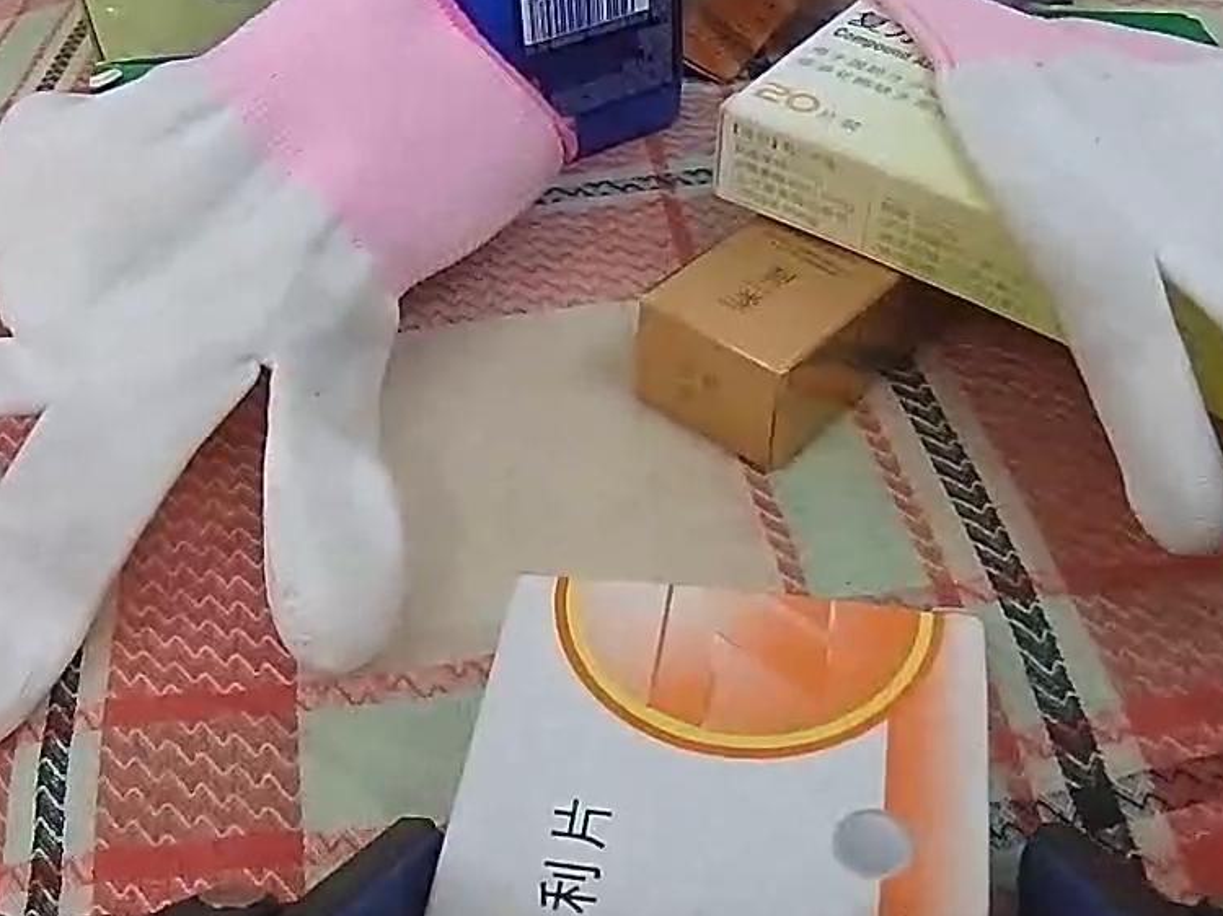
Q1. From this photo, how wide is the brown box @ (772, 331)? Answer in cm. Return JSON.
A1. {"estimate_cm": 4.1}

